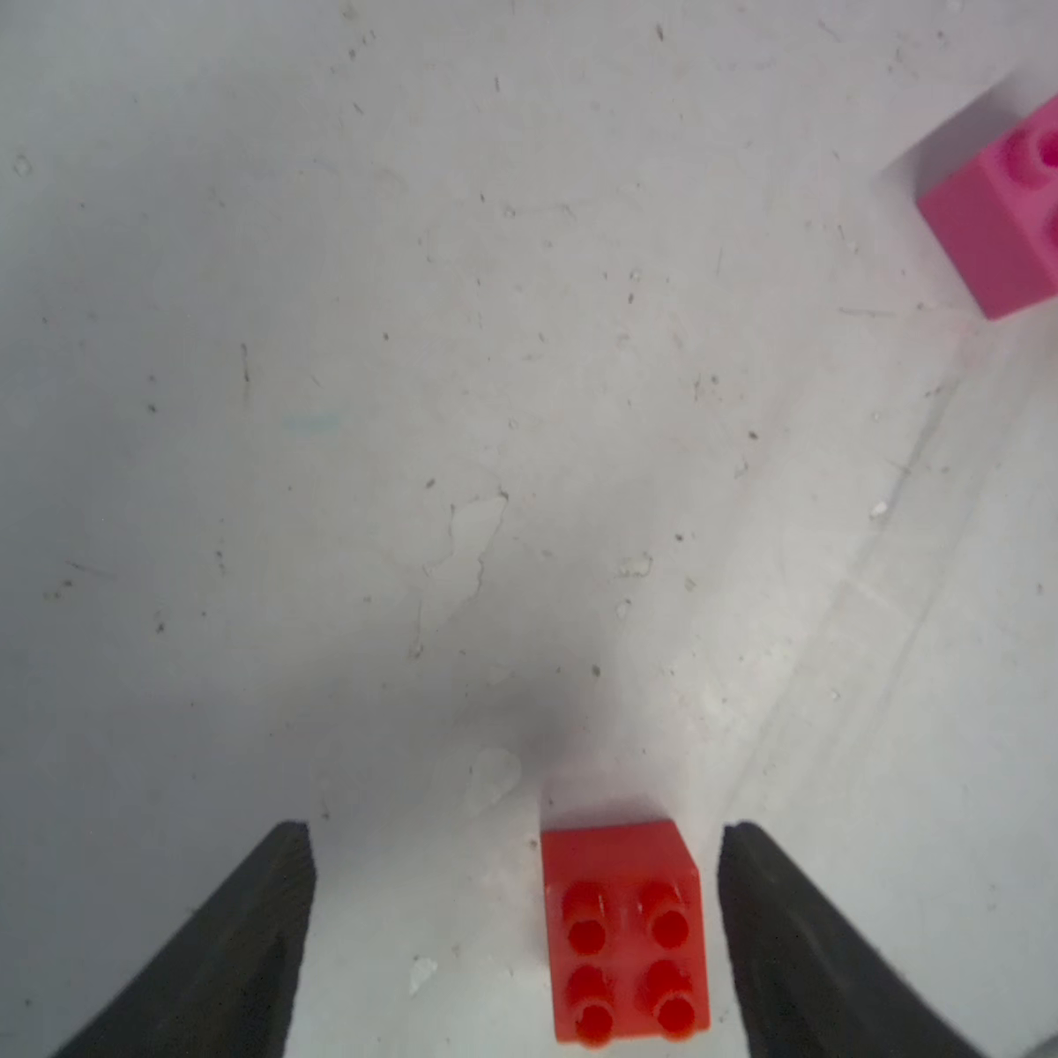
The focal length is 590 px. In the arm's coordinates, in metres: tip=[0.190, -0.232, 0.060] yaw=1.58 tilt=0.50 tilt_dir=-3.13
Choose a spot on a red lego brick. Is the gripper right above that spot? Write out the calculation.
Red lego brick: pixel (621, 879)
Going straight down, the gripper lands at: (523, 762)
Gap right in the image ≈ 0.020 m
Gap up in the image ≈ -0.017 m
Image right, in the arm's axes = (cos(yaw), sin(yaw)) = (cos(1.58), sin(1.58)) = (-0.009, 1.000)
Image up, in the arm's axes = (-sin(yaw), cos(yaw)) = (-1.000, -0.009)
Move = gap right × image right + gap up × image up = 0.020 × (-0.009, 1.000) + (-0.017) × (-1.000, -0.009) = (0.017, 0.020) m
New position = tip + move = (0.190, -0.232) + (0.017, 0.020) = (0.207, -0.212) m
Length of the move = √(0.017² + 0.020²) = 0.026 m
Lined up (within 0.02 m)? 0.026 ≥ 0.02, so no
